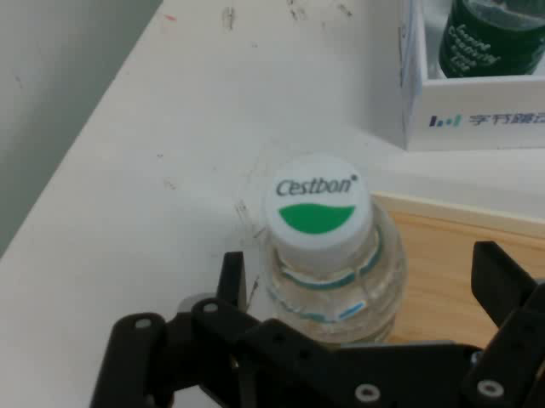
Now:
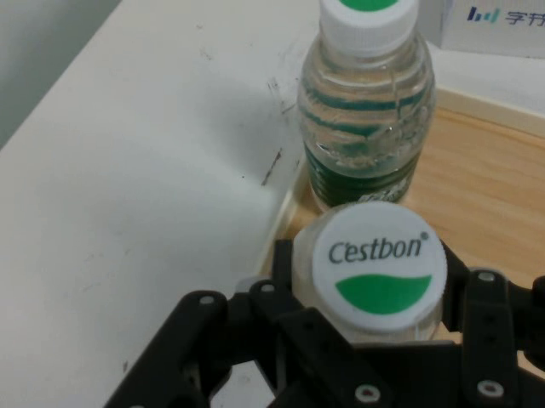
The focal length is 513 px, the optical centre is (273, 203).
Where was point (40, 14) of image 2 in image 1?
[0, 142]
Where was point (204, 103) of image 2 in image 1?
[172, 236]
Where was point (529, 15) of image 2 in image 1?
[492, 116]
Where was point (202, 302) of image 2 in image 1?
on the gripper
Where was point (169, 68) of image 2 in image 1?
[133, 202]
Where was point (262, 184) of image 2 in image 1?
hidden
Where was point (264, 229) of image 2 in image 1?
hidden
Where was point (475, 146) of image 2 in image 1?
[458, 254]
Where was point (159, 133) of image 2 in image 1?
[128, 275]
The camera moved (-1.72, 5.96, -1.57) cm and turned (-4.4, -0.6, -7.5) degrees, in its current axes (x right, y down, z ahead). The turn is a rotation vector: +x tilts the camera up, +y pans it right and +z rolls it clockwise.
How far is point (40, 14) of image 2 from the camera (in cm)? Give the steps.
Same point in image 1: (0, 142)
Lens distortion: small
With the camera's turn undone = (0, 142) rotated by (4.4, 0.6, 7.5) degrees = (16, 67)
Shift in y = 67 - 14 = 53 px
Pixels from centre = 67 - 203 = -136 px
Depth = (focal length * move down - pixels from centre * move ahead) / shift = (513 * 5.96 - (-136) * (-1.57)) / 53 = (3057.48 - 213.52) / 53 = 2843.96 / 53 = 53.7 cm
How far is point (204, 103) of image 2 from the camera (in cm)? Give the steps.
Same point in image 1: (172, 236)
Lens distortion: small
With the camera's turn undone = (172, 236) rotated by (4.4, 0.6, 7.5) degrees = (177, 184)
Shift in y = 184 - 103 = 81 px
Pixels from centre = 184 - 203 = -19 px
Depth = (focal length * move down - pixels from centre * move ahead) / shift = (513 * 5.96 - (-19) * (-1.57)) / 81 = (3057.48 - 29.83) / 81 = 3027.65 / 81 = 37.4 cm
